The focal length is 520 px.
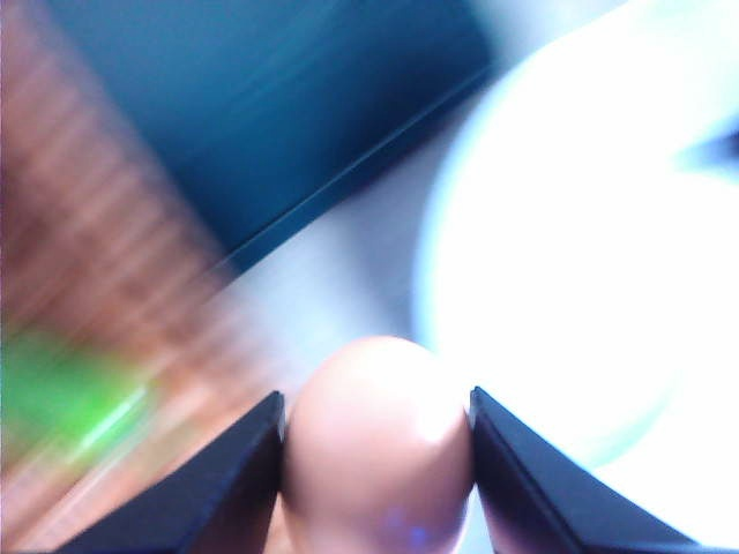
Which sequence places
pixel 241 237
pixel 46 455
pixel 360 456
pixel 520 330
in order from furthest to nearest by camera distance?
pixel 520 330, pixel 241 237, pixel 46 455, pixel 360 456

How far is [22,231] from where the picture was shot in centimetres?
19.1

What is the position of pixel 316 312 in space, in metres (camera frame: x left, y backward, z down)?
(0.034, -0.263, 0.018)

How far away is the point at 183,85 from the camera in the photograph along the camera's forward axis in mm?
240

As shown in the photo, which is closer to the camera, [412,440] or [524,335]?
[412,440]

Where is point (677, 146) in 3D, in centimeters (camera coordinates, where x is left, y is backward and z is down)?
(-15.4, -27.7, -6.9)

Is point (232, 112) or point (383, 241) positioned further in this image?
point (383, 241)

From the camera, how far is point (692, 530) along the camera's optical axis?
0.305 metres

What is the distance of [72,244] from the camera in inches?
7.67

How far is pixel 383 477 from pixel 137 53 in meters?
0.223

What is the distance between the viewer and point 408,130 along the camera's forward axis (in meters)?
0.282

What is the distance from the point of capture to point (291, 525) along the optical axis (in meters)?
0.101

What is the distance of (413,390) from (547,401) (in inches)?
7.41

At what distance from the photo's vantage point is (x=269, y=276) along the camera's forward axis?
0.254 metres

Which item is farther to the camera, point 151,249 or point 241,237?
point 241,237

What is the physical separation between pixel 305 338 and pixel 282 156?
9.0 centimetres

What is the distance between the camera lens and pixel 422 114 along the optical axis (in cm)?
28.5

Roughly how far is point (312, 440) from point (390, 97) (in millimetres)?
220

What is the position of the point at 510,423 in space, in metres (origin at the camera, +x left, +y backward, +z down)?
(-0.025, -0.106, 0.030)

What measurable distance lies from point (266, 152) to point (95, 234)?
8.8 cm

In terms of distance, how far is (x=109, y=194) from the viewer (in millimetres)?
199

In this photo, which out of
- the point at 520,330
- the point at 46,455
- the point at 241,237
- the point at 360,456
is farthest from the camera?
the point at 520,330

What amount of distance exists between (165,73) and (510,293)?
194mm
